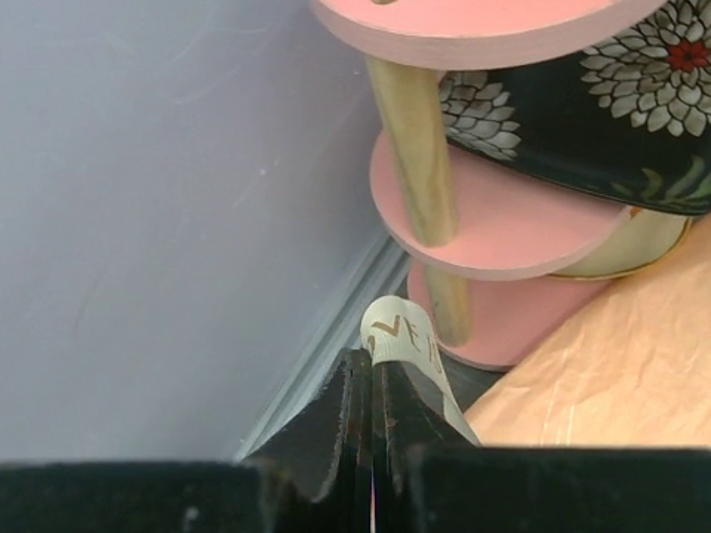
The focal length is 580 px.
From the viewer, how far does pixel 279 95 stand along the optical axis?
0.446m

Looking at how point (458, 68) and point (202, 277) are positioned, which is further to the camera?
point (202, 277)

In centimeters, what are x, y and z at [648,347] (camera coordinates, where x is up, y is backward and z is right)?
(-6.3, -43.7, 22.7)

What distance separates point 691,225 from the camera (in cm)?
49.3

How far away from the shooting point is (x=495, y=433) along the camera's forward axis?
43.9cm

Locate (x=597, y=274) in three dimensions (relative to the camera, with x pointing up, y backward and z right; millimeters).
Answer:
(-7, -490, 208)

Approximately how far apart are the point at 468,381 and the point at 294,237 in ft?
0.660

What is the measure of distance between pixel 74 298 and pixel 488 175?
0.890 feet

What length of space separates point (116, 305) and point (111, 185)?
8.3 cm

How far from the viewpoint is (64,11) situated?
11.87 inches

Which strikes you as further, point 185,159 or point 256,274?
point 256,274

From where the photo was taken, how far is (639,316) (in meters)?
0.450

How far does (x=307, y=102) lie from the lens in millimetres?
476

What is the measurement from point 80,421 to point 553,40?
0.373 metres

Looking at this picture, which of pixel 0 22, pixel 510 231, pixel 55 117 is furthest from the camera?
pixel 510 231

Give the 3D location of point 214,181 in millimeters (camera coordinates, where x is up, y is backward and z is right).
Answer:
(60, -424, -101)

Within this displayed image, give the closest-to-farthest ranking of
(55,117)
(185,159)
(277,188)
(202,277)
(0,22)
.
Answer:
1. (0,22)
2. (55,117)
3. (185,159)
4. (202,277)
5. (277,188)

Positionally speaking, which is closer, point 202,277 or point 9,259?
point 9,259

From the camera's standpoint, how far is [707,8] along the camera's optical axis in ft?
1.266

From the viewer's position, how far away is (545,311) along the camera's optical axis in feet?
1.625

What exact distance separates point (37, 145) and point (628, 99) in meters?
0.351

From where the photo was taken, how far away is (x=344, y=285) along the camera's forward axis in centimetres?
62.0

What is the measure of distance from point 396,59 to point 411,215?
0.408ft
